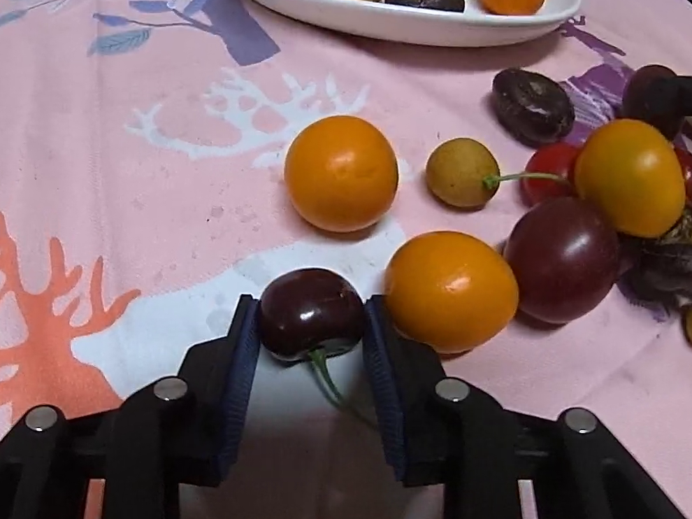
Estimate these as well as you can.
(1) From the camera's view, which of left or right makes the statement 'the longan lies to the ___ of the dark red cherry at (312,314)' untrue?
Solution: left
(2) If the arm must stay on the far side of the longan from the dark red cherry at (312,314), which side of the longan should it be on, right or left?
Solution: right
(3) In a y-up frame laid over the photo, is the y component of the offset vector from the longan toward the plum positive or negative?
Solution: negative
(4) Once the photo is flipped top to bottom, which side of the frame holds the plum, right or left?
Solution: right
